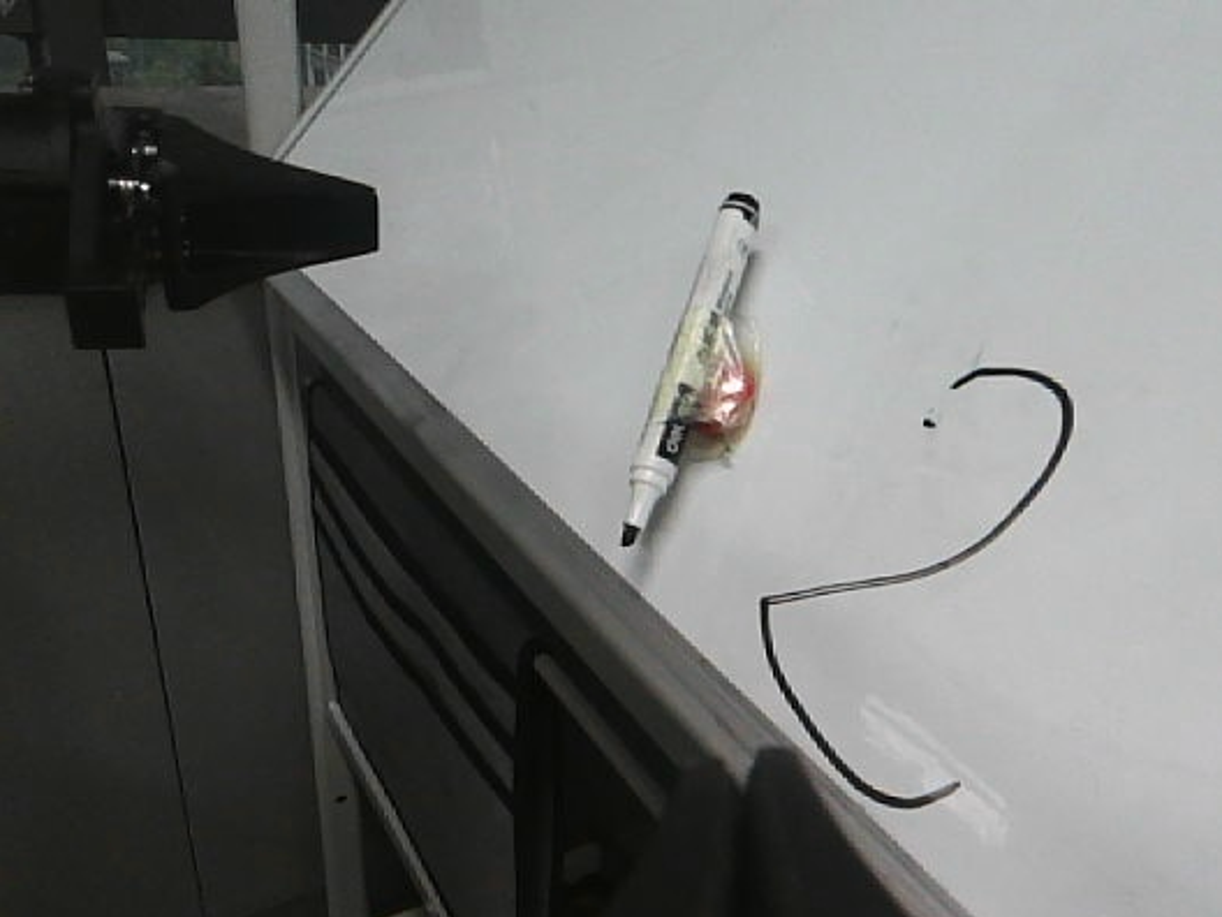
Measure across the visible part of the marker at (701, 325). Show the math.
Real size ≈ 13.2 cm
Edges: (629, 544), (745, 195)
Size in pixels = √((745 − 629)² + (544 − 195)²) = 368 px
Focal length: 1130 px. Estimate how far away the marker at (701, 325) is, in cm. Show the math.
Depth = focal length × real size ÷ size in pixels = 1130 × 13.2 ÷ 368 = 40.5 cm
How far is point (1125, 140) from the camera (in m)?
0.341
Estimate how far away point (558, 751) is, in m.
0.506
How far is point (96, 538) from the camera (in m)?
0.930
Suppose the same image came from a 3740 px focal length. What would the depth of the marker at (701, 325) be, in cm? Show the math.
Depth = focal length × real size ÷ size in pixels = 3740 × 13.2 ÷ 368 = 134.2 cm
